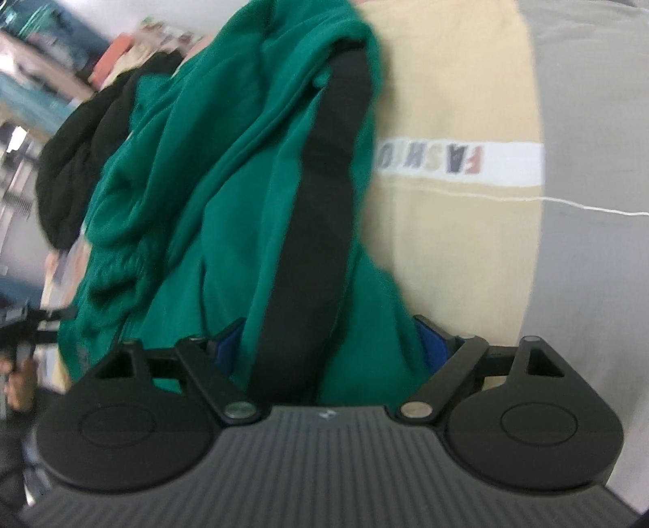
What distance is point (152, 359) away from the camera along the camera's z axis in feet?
0.25

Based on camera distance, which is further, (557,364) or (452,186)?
(452,186)

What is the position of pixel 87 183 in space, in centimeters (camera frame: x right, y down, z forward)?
(-59.4, -17.6, 54.4)

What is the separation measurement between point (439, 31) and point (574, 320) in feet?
0.74

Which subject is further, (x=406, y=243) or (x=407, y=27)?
(x=407, y=27)

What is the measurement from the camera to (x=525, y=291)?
116 mm

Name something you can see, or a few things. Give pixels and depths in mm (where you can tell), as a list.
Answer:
- dark garment [77, 163]: 535 mm
- green cloth [211, 183]

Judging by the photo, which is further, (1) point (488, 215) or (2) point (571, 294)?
(1) point (488, 215)

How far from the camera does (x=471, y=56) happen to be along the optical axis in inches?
6.36

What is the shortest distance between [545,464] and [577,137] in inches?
6.31

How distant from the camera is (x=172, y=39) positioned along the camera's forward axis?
4.188 feet

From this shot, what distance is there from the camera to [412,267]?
0.15 metres

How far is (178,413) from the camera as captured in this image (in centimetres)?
5.1

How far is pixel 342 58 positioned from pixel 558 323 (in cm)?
21.6

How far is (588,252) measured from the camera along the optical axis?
102 millimetres

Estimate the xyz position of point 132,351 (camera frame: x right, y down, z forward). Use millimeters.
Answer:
(-58, 28, 71)

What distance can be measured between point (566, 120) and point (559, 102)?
1.4 cm

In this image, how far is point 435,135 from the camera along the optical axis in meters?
0.16
